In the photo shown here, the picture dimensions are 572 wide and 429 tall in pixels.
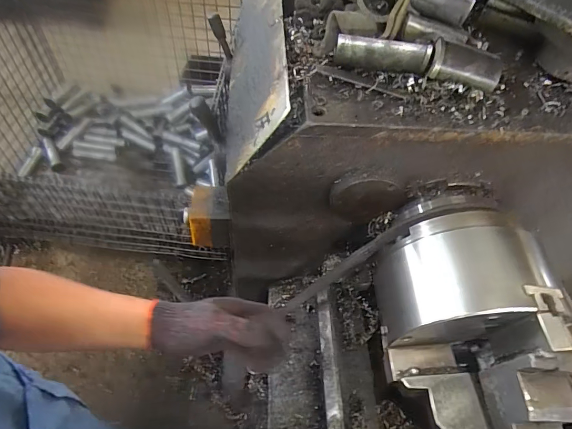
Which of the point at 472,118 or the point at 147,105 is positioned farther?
the point at 147,105

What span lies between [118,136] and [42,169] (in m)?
0.326

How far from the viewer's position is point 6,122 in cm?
145.9

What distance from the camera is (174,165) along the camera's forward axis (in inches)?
66.07

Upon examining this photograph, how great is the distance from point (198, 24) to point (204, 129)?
1.348 feet

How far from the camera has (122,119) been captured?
1682 millimetres

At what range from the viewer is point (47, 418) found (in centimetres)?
27.2

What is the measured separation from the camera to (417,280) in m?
0.423

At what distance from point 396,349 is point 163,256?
1140 mm

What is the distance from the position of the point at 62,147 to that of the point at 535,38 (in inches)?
65.23

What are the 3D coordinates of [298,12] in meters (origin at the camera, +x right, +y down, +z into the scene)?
(0.018, -0.275, 0.517)

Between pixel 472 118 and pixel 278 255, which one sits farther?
pixel 278 255

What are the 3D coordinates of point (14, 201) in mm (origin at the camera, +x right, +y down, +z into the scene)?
(-863, -41, 1207)

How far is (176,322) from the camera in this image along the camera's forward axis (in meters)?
0.432

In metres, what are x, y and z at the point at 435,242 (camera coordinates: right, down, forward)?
(0.169, 0.032, 0.428)

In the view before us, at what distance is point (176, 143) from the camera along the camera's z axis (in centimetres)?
169.2

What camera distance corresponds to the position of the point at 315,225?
0.563 meters

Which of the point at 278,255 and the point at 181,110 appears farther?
the point at 181,110

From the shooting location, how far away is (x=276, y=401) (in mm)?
606

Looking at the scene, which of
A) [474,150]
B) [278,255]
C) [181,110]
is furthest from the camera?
[181,110]

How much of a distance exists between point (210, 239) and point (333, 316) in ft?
0.766

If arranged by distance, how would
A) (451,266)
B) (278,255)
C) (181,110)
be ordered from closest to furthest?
(451,266) → (278,255) → (181,110)

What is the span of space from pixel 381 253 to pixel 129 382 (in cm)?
117.9
